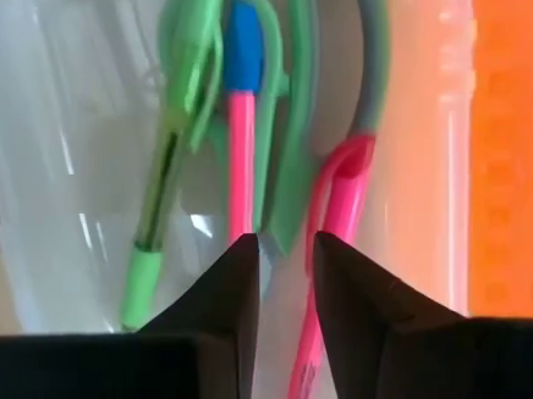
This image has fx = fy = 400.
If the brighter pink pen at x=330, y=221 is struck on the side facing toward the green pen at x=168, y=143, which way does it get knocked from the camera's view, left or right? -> Right.
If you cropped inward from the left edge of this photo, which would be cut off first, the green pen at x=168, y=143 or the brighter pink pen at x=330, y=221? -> The green pen.
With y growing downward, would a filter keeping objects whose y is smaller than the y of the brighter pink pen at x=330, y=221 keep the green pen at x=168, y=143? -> Yes.
